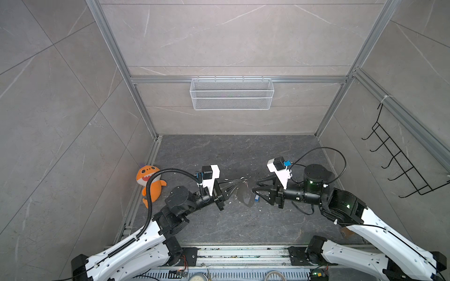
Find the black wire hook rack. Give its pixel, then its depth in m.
(388, 142), 0.737 m
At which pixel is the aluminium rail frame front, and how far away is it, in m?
(269, 262), 0.740 m
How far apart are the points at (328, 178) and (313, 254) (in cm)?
41.0
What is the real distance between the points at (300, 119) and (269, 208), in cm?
64.6
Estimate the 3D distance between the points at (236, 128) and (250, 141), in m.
0.135
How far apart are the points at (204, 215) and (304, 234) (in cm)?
49.2
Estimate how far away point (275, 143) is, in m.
1.183
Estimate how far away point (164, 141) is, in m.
1.195
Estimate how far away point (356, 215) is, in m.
0.422
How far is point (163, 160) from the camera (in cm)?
109.0
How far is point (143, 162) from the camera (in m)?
1.147
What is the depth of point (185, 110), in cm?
111.9
